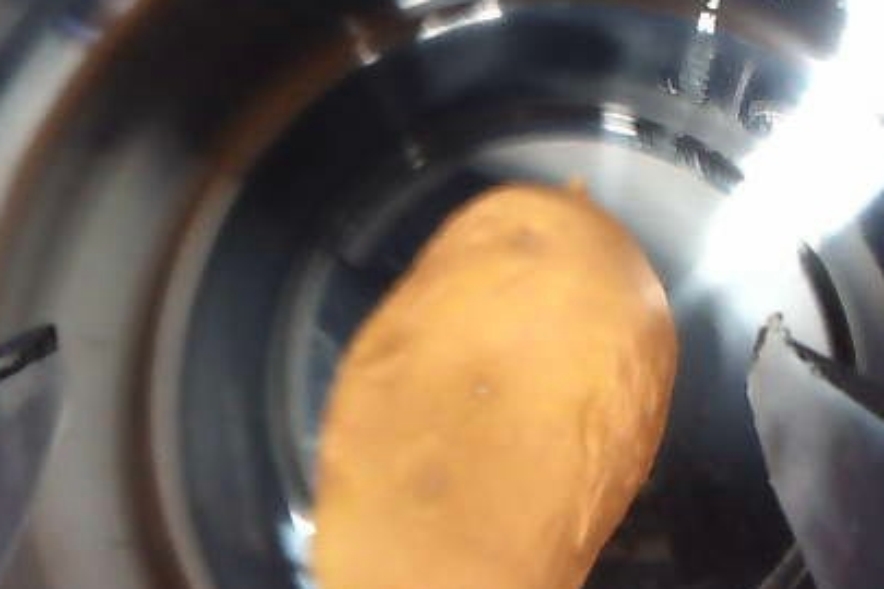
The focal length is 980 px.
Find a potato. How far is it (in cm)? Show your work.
Location: (494, 417)
Edge pixels: (350, 346), (630, 502)
Size in the image = sqrt((630 - 350)^2 + (502 - 346)^2) = 321 px
True size ≈ 5.7 cm
Depth = focal length * true size / size in the image = 980 * 5.7 / 321 = 17.4 cm
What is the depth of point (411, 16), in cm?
22.9
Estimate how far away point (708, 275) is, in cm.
23.7
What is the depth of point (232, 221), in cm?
23.4
